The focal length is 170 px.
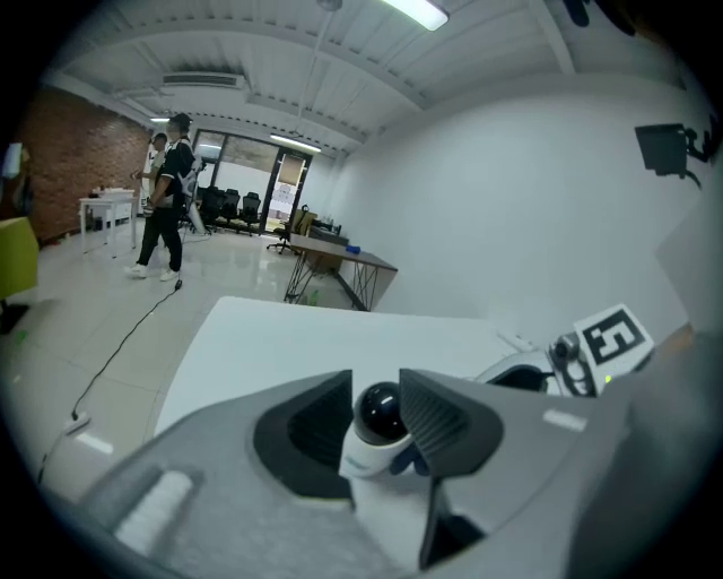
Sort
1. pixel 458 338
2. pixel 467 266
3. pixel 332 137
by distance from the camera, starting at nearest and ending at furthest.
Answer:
pixel 458 338, pixel 467 266, pixel 332 137

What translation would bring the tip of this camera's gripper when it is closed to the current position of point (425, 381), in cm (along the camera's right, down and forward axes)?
(2.1, -0.4, -3.1)

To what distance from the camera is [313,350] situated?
0.305m

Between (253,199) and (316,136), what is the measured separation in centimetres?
228.5

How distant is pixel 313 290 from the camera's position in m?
2.321

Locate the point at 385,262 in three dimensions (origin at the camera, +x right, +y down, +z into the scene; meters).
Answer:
(0.179, -0.245, 1.767)

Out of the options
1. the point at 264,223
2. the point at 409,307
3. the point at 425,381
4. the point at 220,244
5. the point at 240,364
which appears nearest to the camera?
the point at 425,381

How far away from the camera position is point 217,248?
8.054ft

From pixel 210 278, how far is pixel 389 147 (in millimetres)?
3012

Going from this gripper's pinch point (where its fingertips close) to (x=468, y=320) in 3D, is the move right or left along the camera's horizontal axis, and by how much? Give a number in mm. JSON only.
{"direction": "right", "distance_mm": 489}

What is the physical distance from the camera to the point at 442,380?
0.077m

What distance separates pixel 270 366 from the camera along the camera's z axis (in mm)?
232

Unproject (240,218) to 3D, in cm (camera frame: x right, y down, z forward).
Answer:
(-334.2, -175.4, 364.1)

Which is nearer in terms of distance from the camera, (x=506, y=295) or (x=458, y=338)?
(x=458, y=338)

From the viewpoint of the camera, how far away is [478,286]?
97.3 centimetres

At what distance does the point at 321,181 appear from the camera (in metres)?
4.235

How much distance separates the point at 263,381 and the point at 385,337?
0.296 meters

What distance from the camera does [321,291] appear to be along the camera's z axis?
236.7cm

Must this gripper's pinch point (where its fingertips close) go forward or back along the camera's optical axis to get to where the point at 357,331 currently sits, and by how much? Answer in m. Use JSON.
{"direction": "forward", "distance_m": 0.301}

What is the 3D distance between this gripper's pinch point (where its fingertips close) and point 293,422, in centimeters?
6.4

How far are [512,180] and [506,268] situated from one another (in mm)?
591

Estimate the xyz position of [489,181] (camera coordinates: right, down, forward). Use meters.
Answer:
(0.843, -0.732, 0.929)

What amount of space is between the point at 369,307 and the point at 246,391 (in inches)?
71.25

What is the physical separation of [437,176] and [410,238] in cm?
62.8

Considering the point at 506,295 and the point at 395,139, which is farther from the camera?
the point at 395,139

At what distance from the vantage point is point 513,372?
0.147m

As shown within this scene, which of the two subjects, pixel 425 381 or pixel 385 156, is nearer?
pixel 425 381
